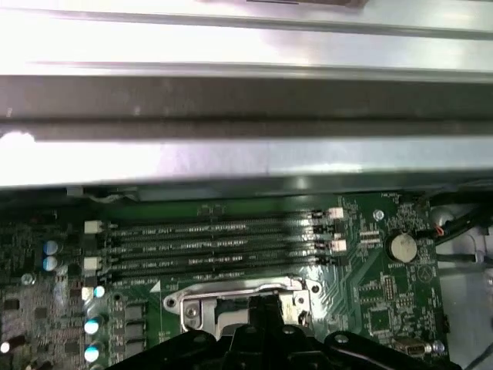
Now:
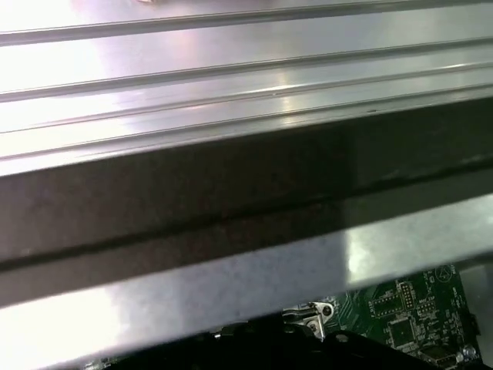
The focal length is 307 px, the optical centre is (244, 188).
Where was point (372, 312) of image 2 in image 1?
[355, 297]
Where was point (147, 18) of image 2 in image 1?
[194, 12]
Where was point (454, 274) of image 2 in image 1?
[434, 276]
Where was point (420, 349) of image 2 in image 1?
[394, 337]
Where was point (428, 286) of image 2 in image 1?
[409, 283]
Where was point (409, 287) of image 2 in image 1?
[392, 281]
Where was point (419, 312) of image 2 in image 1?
[398, 305]
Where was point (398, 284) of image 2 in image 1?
[382, 276]
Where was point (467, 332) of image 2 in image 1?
[438, 330]
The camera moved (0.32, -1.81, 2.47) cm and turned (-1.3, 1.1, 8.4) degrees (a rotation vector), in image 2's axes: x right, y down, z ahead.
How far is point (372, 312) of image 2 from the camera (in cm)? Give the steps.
Match in image 1: (355, 297)
Lens distortion: small
With the camera's turn undone = (355, 297) rotated by (1.3, -1.1, -8.4) degrees = (362, 272)
Shift in y = 272 − 312 = -40 px
Pixels from centre = 272 − 188 = 84 px
Depth = (focal length × move down − pixels from centre × move ahead) ÷ shift = (307 × (-1.81) − 84 × 2.47) ÷ (-40) = (-555.67 − 207.48) ÷ (-40) = -763.15 ÷ (-40) = 19.1 cm
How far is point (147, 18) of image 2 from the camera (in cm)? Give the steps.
Match in image 1: (194, 12)
Lens distortion: small
With the camera's turn undone = (194, 12) rotated by (1.3, -1.1, -8.4) degrees = (161, 12)
Shift in x = 161 − 147 = 14 px
Pixels from centre = 161 − 244 = -83 px
Depth = (focal length × move right − pixels from centre × move ahead) ÷ shift = (307 × 0.32 − (-83) × 2.47) ÷ 14 = (98.24 − (-205.01)) ÷ 14 = 303.25 ÷ 14 = 21.7 cm
